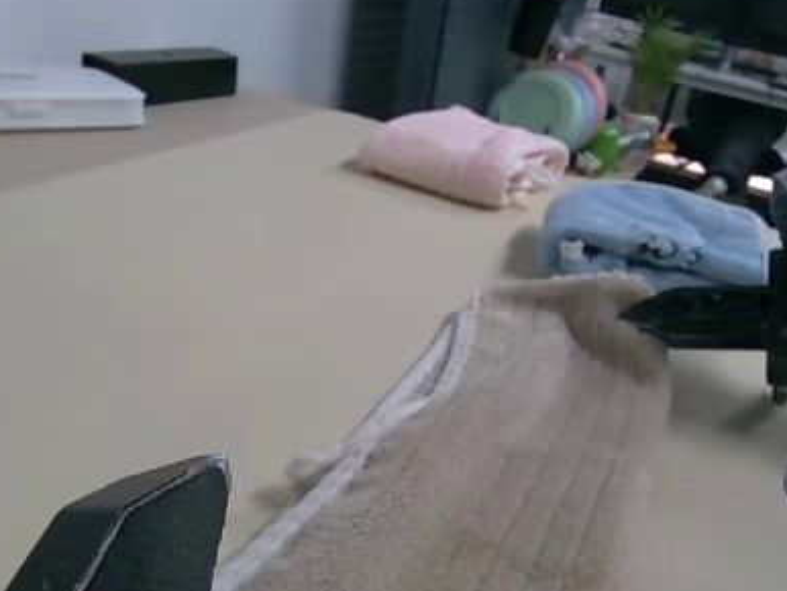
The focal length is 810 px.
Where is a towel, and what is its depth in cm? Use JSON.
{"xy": [449, 153], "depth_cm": 63.4}
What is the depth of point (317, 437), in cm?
31.0
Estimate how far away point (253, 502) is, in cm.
27.0
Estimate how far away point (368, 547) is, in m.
0.259
